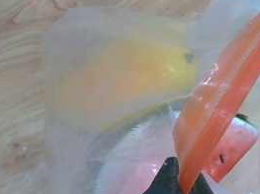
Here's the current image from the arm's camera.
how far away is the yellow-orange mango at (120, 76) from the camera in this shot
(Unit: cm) Approximately 33.7 cm
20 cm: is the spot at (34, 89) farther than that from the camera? Yes
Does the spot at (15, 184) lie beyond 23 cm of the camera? Yes
